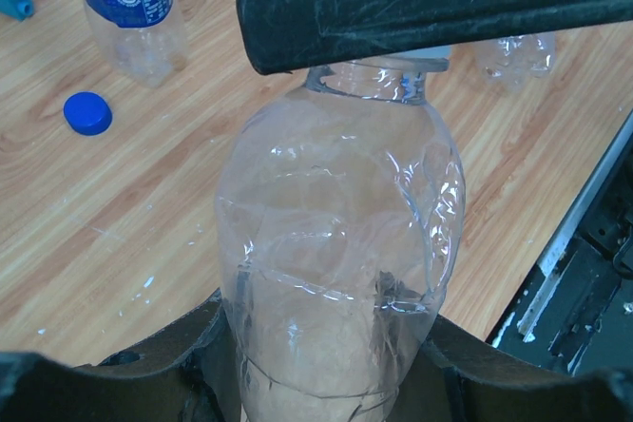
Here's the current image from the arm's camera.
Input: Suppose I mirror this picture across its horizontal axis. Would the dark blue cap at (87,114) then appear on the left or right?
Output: left
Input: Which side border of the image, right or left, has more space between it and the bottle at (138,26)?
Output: right
